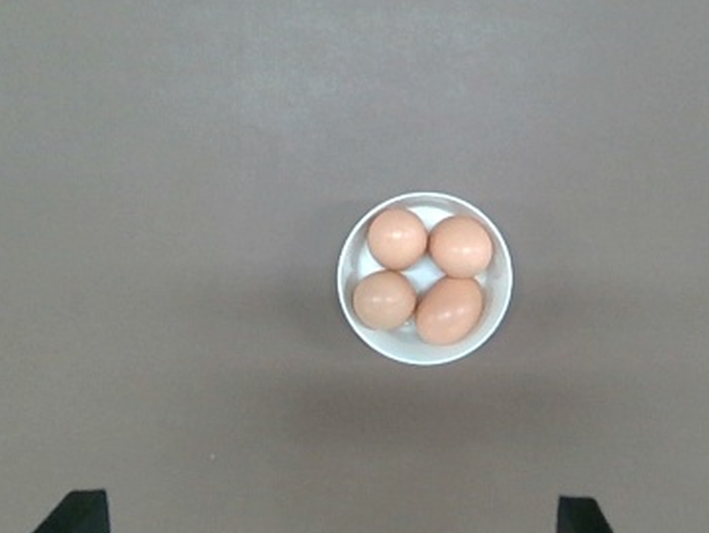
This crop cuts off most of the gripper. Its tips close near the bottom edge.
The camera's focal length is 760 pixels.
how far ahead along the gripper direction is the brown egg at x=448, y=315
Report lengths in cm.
34.7 centimetres
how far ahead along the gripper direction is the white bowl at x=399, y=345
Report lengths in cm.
35.9 centimetres
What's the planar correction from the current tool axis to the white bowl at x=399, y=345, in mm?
21 millimetres to the right / 58 millimetres down
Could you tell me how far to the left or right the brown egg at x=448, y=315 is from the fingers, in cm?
5.4 centimetres to the right
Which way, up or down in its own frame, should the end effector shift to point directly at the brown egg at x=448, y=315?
down
